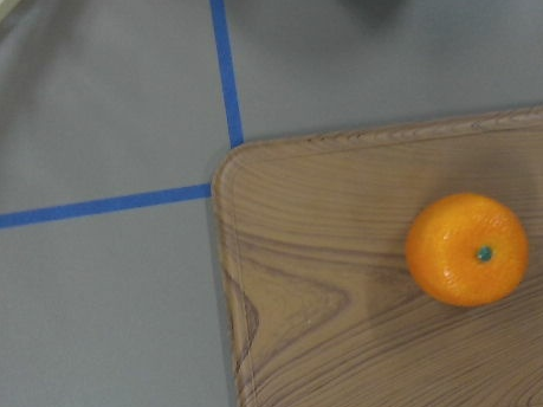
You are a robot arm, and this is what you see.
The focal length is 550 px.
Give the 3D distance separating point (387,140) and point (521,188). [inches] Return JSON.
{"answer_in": 4.0}
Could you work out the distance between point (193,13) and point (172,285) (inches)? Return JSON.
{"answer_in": 7.8}
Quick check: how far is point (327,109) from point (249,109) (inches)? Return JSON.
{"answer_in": 2.2}
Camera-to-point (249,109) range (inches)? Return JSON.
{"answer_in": 15.6}
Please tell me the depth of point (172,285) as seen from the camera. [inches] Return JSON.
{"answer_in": 15.5}
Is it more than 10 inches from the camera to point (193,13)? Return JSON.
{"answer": true}
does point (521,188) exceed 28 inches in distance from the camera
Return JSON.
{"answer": false}
